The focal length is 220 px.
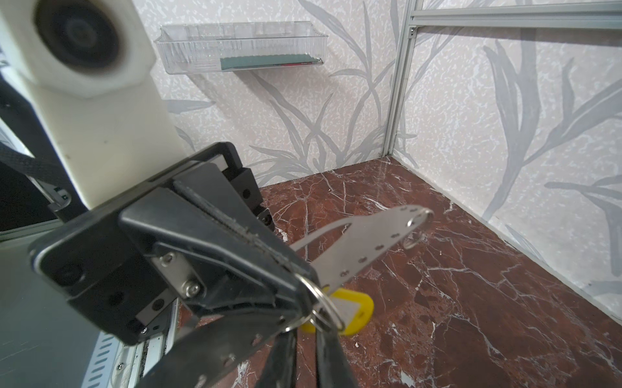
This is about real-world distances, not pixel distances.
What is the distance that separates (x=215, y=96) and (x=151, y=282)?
58.7cm

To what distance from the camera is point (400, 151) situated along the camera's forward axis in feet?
2.674

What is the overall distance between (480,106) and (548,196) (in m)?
0.228

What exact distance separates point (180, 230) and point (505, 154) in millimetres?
667

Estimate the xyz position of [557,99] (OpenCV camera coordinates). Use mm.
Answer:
(469, -166, 403)

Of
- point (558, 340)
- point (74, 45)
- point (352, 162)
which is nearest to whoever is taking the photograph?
point (74, 45)

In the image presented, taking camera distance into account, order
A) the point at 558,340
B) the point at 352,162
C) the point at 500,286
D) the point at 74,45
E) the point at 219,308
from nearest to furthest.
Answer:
the point at 74,45 → the point at 219,308 → the point at 558,340 → the point at 500,286 → the point at 352,162

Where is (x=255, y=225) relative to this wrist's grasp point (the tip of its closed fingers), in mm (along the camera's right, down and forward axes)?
(-17, -39, -10)

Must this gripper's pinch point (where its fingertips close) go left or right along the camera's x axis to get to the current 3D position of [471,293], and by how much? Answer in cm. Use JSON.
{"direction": "right", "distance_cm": 32.0}

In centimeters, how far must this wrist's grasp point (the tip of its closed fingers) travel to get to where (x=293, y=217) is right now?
50.3

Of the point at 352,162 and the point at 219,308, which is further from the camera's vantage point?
the point at 352,162

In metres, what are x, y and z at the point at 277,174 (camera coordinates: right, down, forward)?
(-0.093, -0.072, 0.783)

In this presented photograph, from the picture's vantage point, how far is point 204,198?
0.310ft

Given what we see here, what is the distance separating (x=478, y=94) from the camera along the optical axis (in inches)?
20.64

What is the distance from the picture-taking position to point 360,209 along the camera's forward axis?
0.606m

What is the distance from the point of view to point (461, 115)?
57.3 cm

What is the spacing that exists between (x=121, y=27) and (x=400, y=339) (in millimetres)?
458

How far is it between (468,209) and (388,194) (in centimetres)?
20.5

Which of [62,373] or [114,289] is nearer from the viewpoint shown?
[114,289]

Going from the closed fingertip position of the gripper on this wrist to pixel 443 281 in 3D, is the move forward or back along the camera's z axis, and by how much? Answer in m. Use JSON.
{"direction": "forward", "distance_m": 0.338}

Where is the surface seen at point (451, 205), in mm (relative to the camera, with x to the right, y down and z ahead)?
(405, 25, 598)

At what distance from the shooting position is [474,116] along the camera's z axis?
0.544 m

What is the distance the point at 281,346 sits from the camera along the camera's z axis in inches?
2.81

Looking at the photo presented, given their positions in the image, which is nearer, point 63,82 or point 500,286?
point 63,82

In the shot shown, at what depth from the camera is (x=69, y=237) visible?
8.0 centimetres

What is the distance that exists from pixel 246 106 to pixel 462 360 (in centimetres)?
69.8

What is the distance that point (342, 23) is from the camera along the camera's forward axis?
59.7 centimetres
